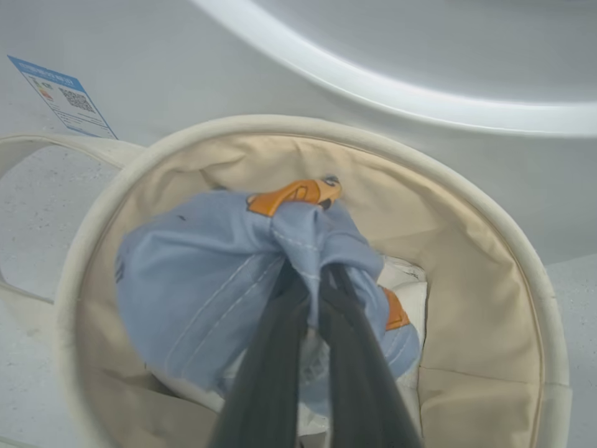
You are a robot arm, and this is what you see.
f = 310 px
The distance from the camera to the spot at [476, 311] is 21.6 centimetres.
The distance between the lens and the spot at [444, 401] is 22.0 centimetres.
As the crow flies, the spot at [444, 401] to the spot at [356, 17] is 26.5 centimetres.
Seen from the camera, the spot at [460, 69] lies at a depth of 16.9 centimetres.
Of the spot at [267, 105] and the spot at [43, 260], the camera is farther from the spot at [43, 260].
The picture puts the spot at [170, 42] at a depth of 19.3 centimetres.
